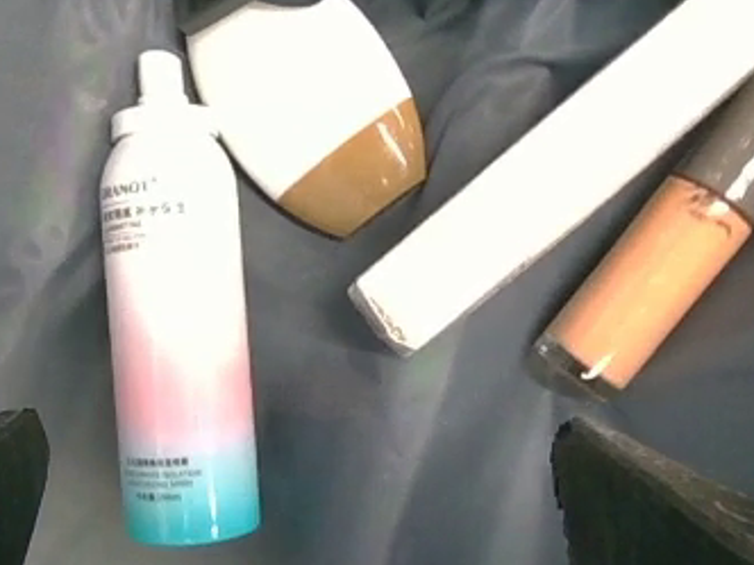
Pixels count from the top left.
In a pixel editor, which arrow, left or right, would you hold to drag a marker placed on the orange tube over to the white-and-brown compact? Left
If the image were wrongly displayed as its mirror image, which way would one look from the white-and-brown compact to find the orange tube, right or left? Left
Does the left half of the photo contain less or more of the long white box @ [598, 135] than the right half? Less
